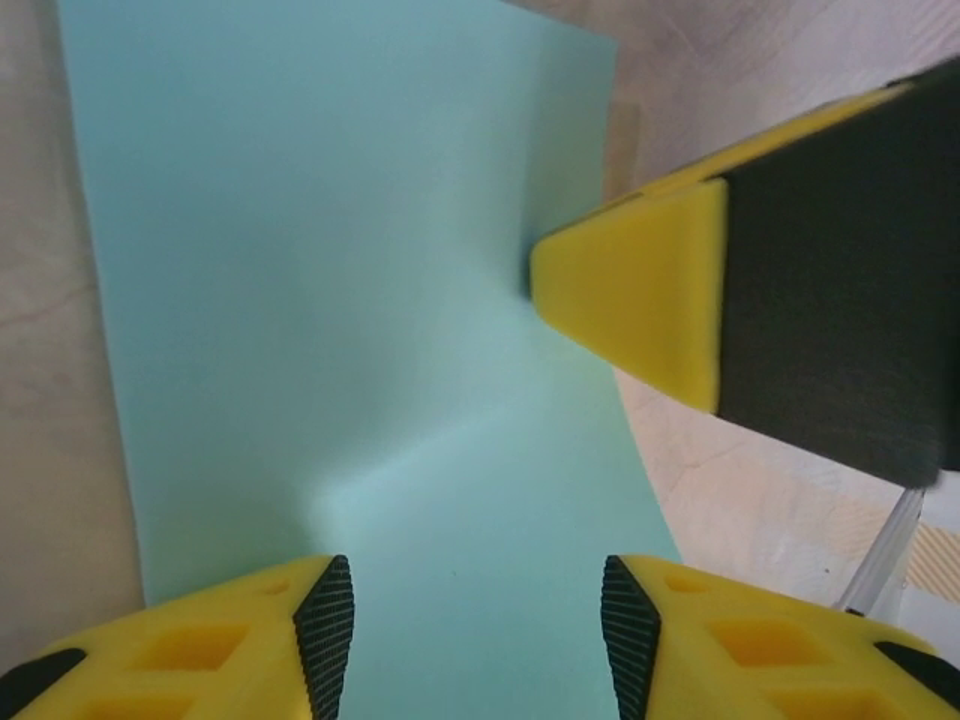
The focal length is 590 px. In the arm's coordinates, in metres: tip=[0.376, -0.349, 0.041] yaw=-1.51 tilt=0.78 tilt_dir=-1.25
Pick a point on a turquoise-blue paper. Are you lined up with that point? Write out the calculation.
Turquoise-blue paper: pixel (324, 180)
Where the gripper would land if it went straight down: (399, 536)
Offset right in the picture ≈ -0.011 m
Offset up in the picture ≈ 0.062 m
Picture right, in the arm's axes = (cos(yaw), sin(yaw)) = (cos(-1.51), sin(-1.51)) = (0.061, -0.998)
Picture up, in the arm's axes = (-sin(yaw), cos(yaw)) = (0.998, 0.061)
Move = offset right × picture right + offset up × picture up = -0.011 × (0.061, -0.998) + 0.062 × (0.998, 0.061) = (0.061, 0.015) m
Target = tip + move = (0.376, -0.349) + (0.061, 0.015) = (0.437, -0.334) m
Distance to move = √(0.061² + 0.015²) = 0.063 m
Lined up (within 0.02 m)? 0.063 ≥ 0.02, so no
